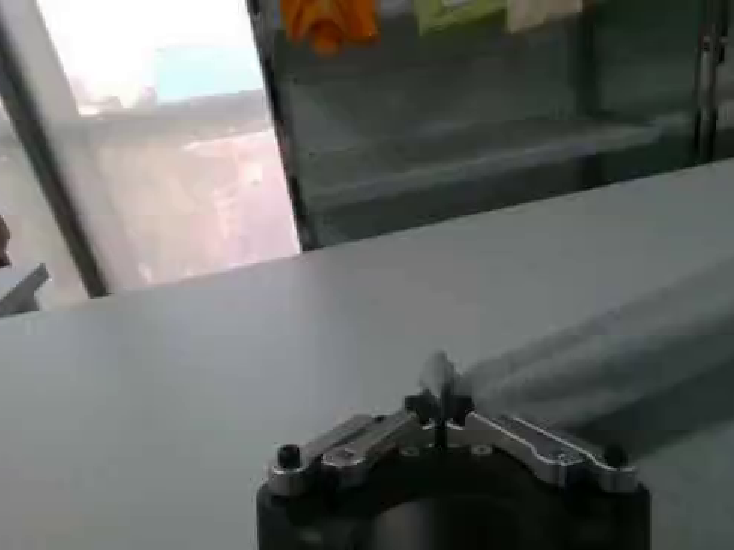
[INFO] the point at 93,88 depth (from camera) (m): 1.498
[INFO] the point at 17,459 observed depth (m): 0.314
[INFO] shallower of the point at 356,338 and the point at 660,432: point at 660,432
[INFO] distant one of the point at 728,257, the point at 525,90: point at 525,90
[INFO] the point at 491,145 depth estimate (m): 1.234
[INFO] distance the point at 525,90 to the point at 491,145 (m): 0.373
